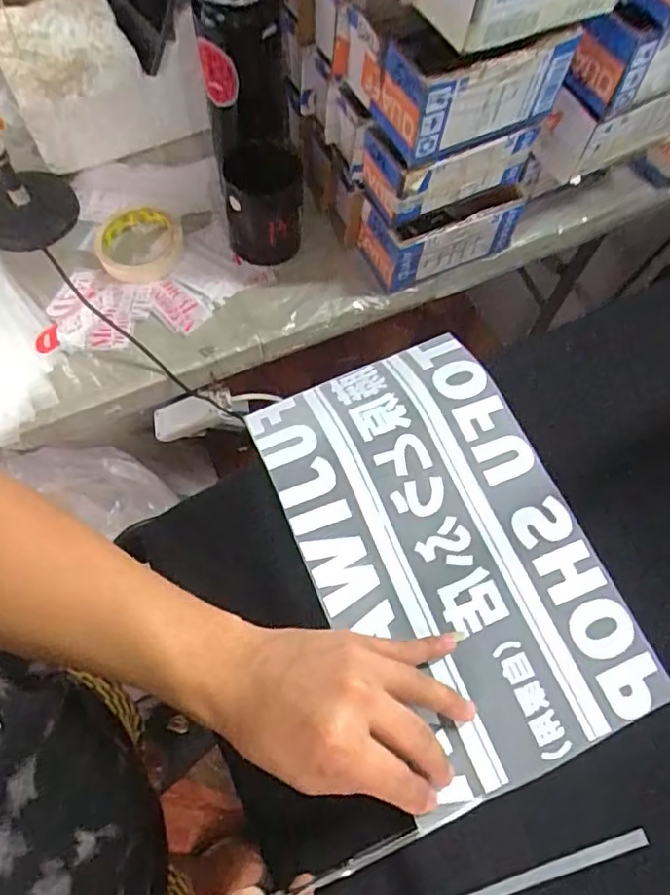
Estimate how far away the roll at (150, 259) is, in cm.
63.8
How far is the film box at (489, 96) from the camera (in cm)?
49.9
